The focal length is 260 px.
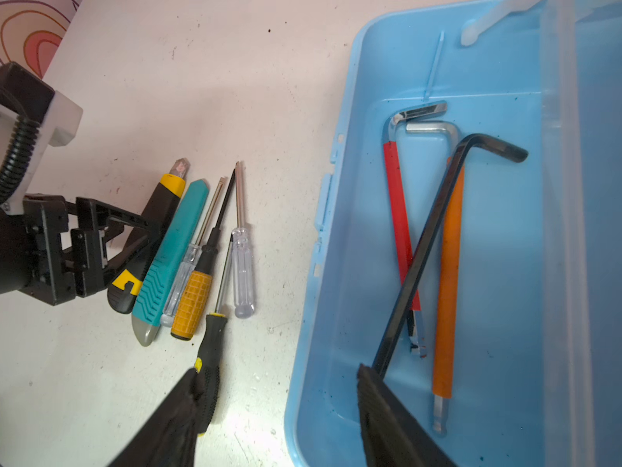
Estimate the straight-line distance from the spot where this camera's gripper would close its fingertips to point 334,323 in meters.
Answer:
0.12

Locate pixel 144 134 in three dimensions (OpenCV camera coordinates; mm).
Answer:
(-219, -121, 313)

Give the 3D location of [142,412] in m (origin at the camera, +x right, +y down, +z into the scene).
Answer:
(-0.152, 0.151, 0.215)

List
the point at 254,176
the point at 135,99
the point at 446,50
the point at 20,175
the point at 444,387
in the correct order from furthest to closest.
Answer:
the point at 135,99 → the point at 254,176 → the point at 446,50 → the point at 444,387 → the point at 20,175

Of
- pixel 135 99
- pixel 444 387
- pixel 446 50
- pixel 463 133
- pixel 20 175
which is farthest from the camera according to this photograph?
pixel 135 99

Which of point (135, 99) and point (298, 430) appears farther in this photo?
point (135, 99)

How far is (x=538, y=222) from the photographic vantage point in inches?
7.97

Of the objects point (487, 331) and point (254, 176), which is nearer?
point (487, 331)

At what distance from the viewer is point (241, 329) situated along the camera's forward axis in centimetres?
22.0

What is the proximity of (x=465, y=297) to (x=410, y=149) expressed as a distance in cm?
11.6

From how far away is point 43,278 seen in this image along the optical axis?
0.494 ft

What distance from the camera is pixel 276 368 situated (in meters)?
0.21

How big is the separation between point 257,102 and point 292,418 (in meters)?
0.28

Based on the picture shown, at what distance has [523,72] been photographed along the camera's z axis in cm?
21.3

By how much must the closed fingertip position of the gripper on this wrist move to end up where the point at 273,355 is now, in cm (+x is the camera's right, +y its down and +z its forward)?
(-1.7, 4.2, 11.6)

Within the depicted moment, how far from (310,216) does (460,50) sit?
15.5cm

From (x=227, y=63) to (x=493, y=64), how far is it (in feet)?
0.89

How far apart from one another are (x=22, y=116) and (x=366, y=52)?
22.1 centimetres

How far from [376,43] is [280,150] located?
11.4 cm

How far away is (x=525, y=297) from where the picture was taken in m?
0.19

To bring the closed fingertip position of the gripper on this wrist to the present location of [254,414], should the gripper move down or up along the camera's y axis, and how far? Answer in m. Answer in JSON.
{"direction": "down", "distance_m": 0.082}

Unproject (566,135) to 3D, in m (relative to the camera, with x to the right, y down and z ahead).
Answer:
(0.099, -0.036, 0.119)

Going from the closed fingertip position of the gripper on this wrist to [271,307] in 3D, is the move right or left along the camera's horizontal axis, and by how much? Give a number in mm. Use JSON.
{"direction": "left", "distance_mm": 20}

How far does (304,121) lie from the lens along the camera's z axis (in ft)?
0.88

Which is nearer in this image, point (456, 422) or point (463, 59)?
point (456, 422)

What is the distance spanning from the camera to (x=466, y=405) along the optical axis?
0.18 meters

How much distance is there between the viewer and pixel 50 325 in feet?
0.85
